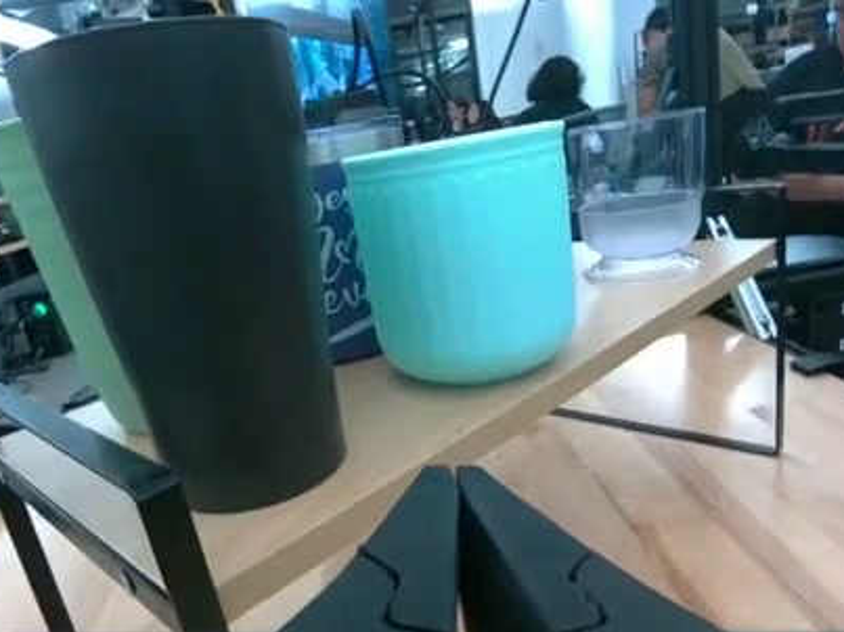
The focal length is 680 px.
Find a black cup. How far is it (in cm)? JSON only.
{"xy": [158, 101], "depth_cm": 15.8}
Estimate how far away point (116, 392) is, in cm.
25.7
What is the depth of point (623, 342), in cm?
29.3
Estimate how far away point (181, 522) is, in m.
0.15
